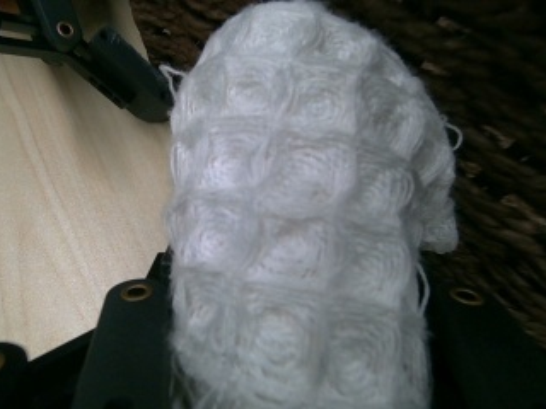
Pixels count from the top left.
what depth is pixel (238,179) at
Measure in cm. 6.7 cm
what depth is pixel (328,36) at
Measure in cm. 7.1 cm
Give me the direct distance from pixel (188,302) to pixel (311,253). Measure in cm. 2.3 cm
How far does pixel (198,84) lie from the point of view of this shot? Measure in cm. 7.4 cm
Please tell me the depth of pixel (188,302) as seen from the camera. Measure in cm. 6.4 cm
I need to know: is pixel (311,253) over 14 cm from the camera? no
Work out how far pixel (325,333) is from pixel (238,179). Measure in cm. 3.0 cm
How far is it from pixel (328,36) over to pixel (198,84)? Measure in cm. 2.7 cm
